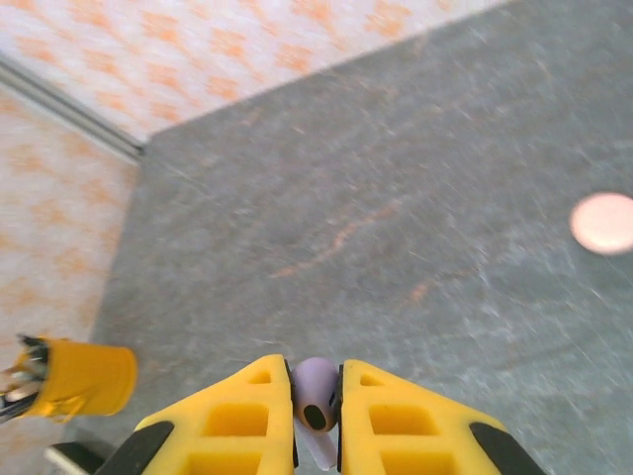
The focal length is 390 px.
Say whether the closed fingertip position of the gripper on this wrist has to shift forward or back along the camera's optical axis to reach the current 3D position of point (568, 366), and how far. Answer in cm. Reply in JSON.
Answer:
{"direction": "forward", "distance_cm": 20.2}

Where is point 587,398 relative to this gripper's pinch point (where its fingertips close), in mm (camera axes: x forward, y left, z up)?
(190, -197, -86)

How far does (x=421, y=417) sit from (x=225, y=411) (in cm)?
3.6

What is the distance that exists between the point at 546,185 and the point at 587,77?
118mm

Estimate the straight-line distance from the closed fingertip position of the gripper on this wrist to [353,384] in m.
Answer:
0.018

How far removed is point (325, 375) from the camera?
0.096 meters

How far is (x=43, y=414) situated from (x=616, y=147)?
65.8cm

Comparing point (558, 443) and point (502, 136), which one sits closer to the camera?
point (558, 443)

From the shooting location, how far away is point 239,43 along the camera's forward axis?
1.791 feet

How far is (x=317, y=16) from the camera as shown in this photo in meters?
0.496

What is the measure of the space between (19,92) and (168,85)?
0.250 metres

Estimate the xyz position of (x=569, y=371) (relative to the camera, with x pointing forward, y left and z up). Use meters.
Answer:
(0.294, -0.191, -0.105)

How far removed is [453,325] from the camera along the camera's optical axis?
350mm

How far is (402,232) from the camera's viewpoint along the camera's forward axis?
40.9 cm

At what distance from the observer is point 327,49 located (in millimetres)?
541

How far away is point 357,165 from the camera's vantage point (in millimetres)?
472

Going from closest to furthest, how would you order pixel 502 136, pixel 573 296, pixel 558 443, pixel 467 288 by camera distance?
pixel 558 443 < pixel 573 296 < pixel 467 288 < pixel 502 136

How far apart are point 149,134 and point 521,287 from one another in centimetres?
72.2

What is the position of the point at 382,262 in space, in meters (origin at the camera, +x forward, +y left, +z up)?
(0.408, -0.065, -0.030)

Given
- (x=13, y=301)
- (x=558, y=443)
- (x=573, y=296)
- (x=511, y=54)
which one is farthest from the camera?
(x=13, y=301)

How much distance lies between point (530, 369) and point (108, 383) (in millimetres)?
493

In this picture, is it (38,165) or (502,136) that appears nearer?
(502,136)

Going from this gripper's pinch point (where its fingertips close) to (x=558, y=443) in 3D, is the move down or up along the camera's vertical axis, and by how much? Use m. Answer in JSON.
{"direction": "down", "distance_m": 0.119}

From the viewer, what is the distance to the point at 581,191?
0.336 metres

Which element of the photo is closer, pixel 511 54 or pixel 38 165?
pixel 511 54

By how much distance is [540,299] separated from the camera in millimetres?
321

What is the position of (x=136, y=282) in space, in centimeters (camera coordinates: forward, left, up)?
(61.5, 29.3, -7.7)
